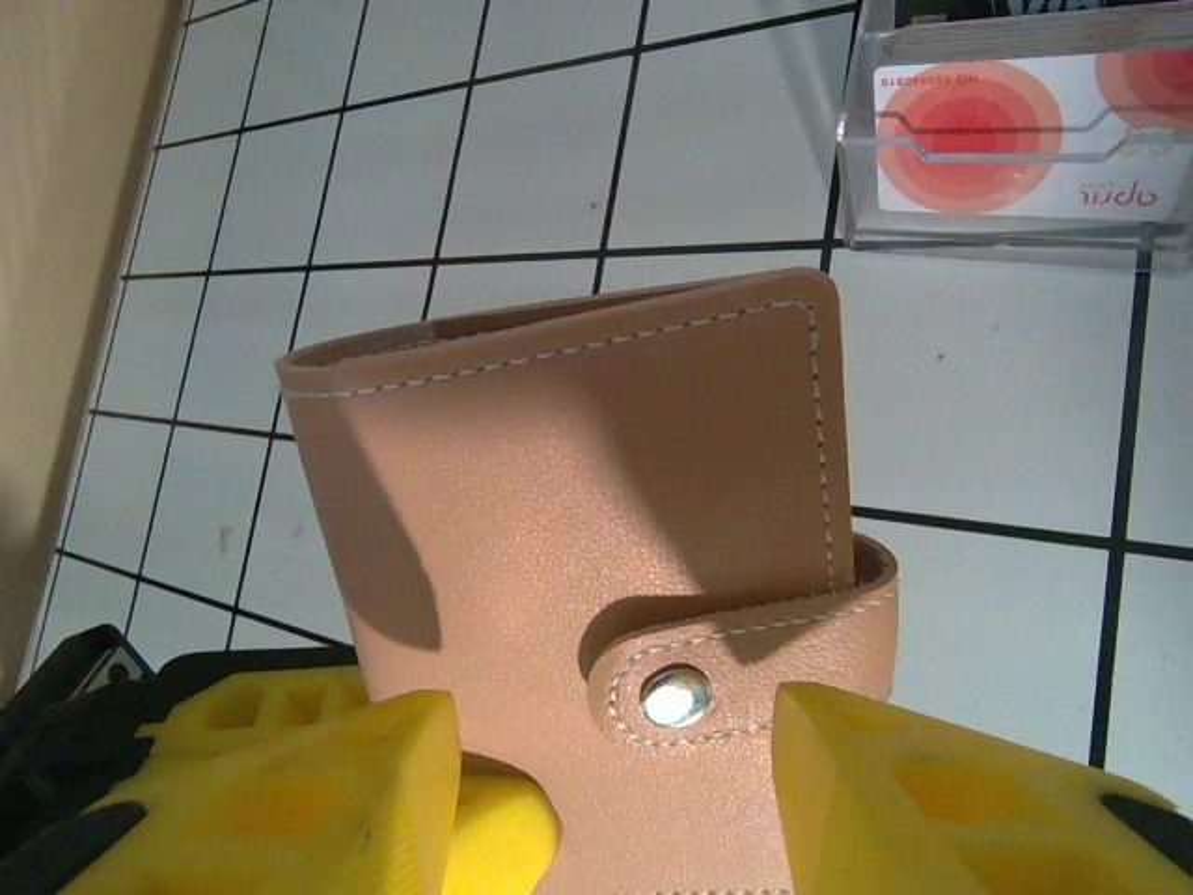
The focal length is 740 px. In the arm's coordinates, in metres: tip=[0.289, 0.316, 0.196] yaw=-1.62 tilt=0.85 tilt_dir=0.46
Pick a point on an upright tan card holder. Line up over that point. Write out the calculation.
Upright tan card holder: at (580, 506)
Where the gripper would land: (637, 722)
Offset right in the picture ≈ 0.002 m
Offset up in the picture ≈ 0.026 m
Picture right, in the arm's axes = (cos(yaw), sin(yaw)) = (cos(-1.62), sin(-1.62)) = (-0.049, -0.999)
Picture up, in the arm's axes = (-sin(yaw), cos(yaw)) = (0.999, -0.049)
Move = offset right × picture right + offset up × picture up = 0.002 × (-0.049, -0.999) + 0.026 × (0.999, -0.049) = (0.026, -0.003) m
Goal = tip + move = (0.289, 0.316) + (0.026, -0.003) = (0.315, 0.313) m
Length of the move = √(0.026² + (-0.003)²) = 0.026 m
Lined up already (within 0.02 m)? 0.026 ≥ 0.02, so no
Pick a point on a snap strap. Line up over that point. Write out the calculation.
Snap strap: at (746, 644)
Where the gripper would land: (637, 722)
Offset right in the picture ≈ 0.016 m
Offset up in the picture ≈ 0.010 m
Picture right, in the arm's axes = (cos(yaw), sin(yaw)) = (cos(-1.62), sin(-1.62)) = (-0.049, -0.999)
Picture up, in the arm's axes = (-sin(yaw), cos(yaw)) = (0.999, -0.049)
Move = offset right × picture right + offset up × picture up = 0.016 × (-0.049, -0.999) + 0.010 × (0.999, -0.049) = (0.009, -0.016) m
Goal = tip + move = (0.289, 0.316) + (0.009, -0.016) = (0.298, 0.300) m
Length of the move = √(0.009² + (-0.016)²) = 0.018 m
Lined up already (within 0.02 m)? 0.018 < 0.02, so yes
